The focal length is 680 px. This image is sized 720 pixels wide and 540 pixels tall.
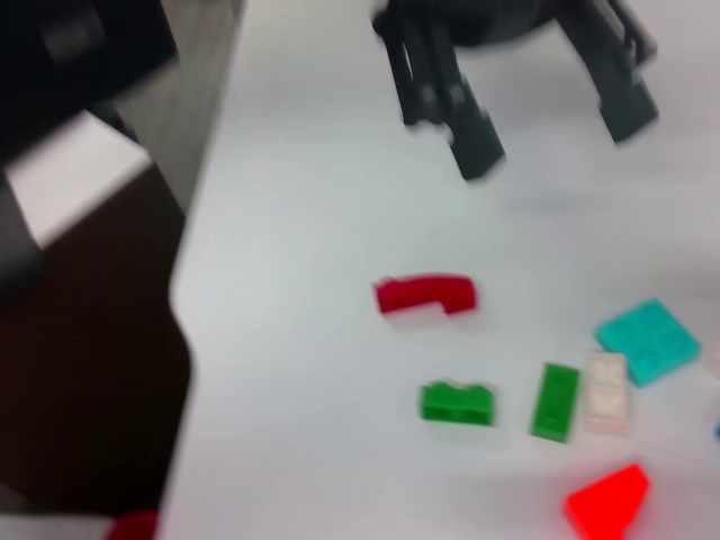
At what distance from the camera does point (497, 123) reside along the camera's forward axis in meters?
0.397

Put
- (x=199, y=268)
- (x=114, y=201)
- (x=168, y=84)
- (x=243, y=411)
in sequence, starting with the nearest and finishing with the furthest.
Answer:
1. (x=243, y=411)
2. (x=199, y=268)
3. (x=114, y=201)
4. (x=168, y=84)

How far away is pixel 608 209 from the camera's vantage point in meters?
0.349

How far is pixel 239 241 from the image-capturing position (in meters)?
0.372

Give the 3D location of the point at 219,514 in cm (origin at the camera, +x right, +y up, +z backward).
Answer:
(-6.1, -10.0, -28.5)

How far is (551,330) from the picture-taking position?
0.314 meters

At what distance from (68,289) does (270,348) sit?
0.469 m

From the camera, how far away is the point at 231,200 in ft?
1.282

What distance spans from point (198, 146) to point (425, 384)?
1145 millimetres

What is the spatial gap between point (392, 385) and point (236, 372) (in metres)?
0.075

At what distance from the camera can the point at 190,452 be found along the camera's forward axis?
0.303 m

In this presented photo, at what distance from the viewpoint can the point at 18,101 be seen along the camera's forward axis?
60.7 cm

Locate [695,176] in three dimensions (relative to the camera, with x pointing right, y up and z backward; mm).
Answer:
(169, 50, -353)

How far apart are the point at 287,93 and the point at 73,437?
0.584 meters

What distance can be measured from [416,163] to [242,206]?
0.335ft

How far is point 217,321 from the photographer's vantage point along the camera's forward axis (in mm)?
342

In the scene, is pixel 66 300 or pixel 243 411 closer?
pixel 243 411

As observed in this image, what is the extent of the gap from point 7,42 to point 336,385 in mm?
449

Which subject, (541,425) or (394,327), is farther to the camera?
(394,327)

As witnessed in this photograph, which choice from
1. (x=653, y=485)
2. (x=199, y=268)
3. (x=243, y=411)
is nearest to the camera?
(x=653, y=485)

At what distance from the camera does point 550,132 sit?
386mm

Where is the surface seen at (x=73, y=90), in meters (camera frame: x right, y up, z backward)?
(-0.269, 0.169, -0.631)

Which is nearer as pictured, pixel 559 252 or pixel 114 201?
pixel 559 252
